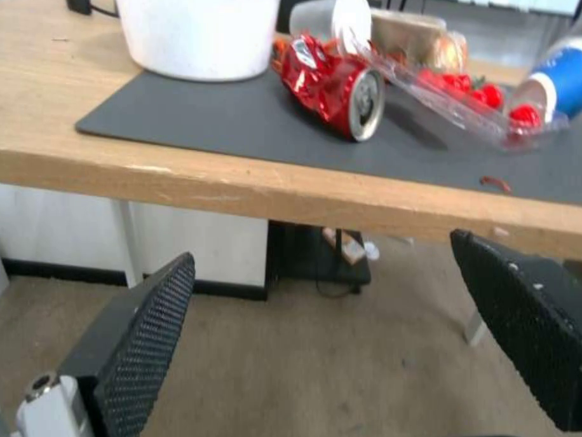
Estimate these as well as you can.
how far away is pixel 206,87 from the camera in this shot Answer: Close to 36.3 cm.
Is the camera more than 20 cm away from pixel 63,60? (Y/N) Answer: Y
Guess how far pixel 142,250 is from the lens. Answer: Roughly 107.5 cm from the viewpoint.
Of pixel 257,129 and pixel 218,244, which has the smaller depth? Answer: The nearer one is pixel 257,129.
pixel 432,275 or pixel 491,198 nearer to camera Answer: Pixel 491,198.
In three-dimensional space, how far apart are pixel 142,250 and pixel 63,60? Answer: ~78.2 cm
